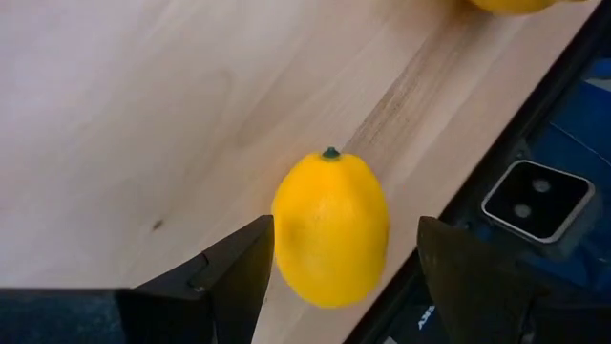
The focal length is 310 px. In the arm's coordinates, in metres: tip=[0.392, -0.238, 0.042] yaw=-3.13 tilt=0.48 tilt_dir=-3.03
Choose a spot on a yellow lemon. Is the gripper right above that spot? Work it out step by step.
Yellow lemon: pixel (331, 227)
Going straight down, the gripper lands at: (332, 225)
Gap right in the image ≈ 0.001 m
Gap up in the image ≈ -0.002 m
Image right, in the arm's axes = (cos(yaw), sin(yaw)) = (cos(-3.13), sin(-3.13)) = (-1.000, -0.012)
Image up, in the arm's axes = (-sin(yaw), cos(yaw)) = (0.012, -1.000)
Move = gap right × image right + gap up × image up = 0.001 × (-1.000, -0.012) + (-0.002) × (0.012, -1.000) = (-0.001, 0.002) m
Target = tip + move = (0.392, -0.238) + (-0.001, 0.002) = (0.391, -0.236) m
Length of the move = √((-0.001)² + 0.002²) = 0.002 m
Lined up (within 0.02 m)? 0.002 < 0.02, so yes
